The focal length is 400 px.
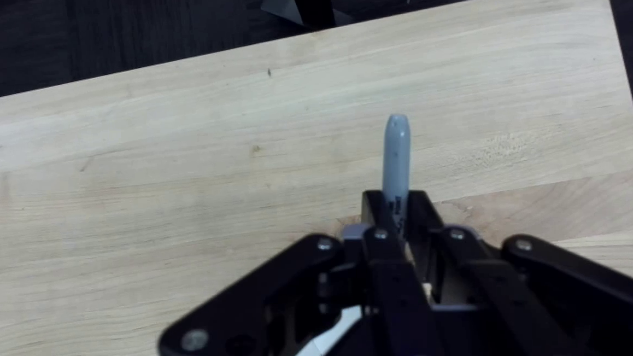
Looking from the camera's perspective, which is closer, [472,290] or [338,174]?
[472,290]

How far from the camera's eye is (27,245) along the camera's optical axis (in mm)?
344

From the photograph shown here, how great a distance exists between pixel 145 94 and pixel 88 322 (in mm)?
194

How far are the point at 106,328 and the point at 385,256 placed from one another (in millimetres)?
305

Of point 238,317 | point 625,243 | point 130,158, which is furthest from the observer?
point 130,158

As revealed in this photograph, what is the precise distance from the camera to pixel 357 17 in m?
1.207

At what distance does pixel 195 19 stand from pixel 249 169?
1129mm

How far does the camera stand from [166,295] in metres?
0.326

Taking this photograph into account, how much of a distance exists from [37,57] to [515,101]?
5.029ft

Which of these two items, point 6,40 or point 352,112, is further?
point 6,40

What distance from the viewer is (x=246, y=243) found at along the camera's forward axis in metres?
0.320

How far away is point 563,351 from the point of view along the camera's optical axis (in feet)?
0.236

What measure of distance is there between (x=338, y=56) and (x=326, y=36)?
20 mm

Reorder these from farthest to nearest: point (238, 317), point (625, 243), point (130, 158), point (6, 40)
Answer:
point (6, 40) → point (130, 158) → point (625, 243) → point (238, 317)

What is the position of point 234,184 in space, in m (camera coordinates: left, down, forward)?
(0.066, 0.005, 0.325)

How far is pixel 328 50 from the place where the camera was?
12.71 inches

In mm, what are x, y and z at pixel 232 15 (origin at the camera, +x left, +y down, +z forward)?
(263, -513, 1269)

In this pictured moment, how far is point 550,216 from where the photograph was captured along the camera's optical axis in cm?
29.3

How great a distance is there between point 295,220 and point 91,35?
1.332 meters

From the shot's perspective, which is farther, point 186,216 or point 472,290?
point 186,216

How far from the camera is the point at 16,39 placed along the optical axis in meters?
1.359

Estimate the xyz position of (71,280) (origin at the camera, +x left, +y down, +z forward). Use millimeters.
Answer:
(203, 85, 337)

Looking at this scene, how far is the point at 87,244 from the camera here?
0.337 metres
